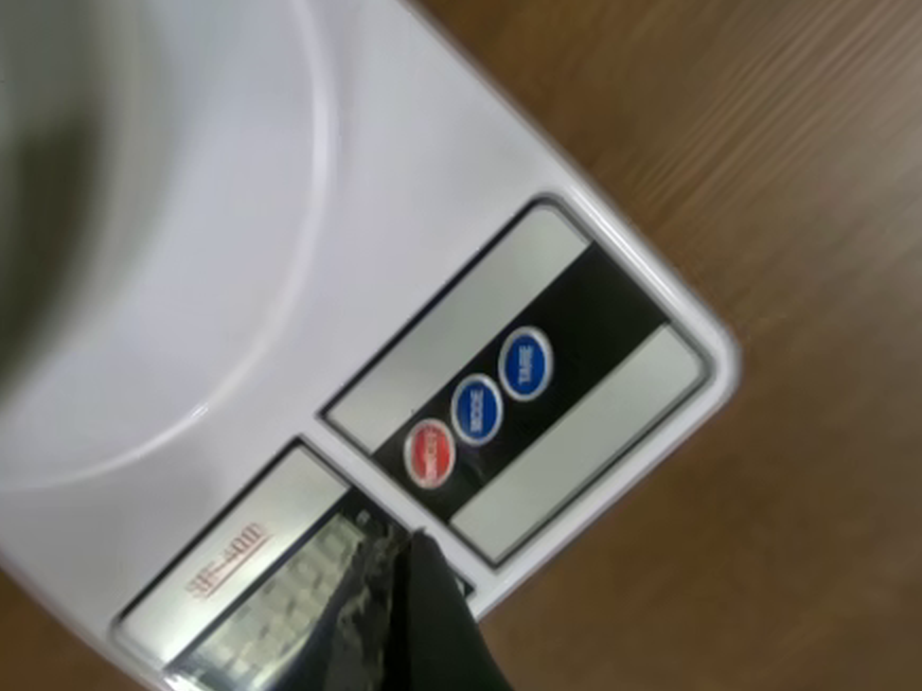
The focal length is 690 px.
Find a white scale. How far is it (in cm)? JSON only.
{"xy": [395, 348], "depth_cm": 14.6}
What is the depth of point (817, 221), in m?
0.16
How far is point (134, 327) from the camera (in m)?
0.13
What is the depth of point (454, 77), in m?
0.14
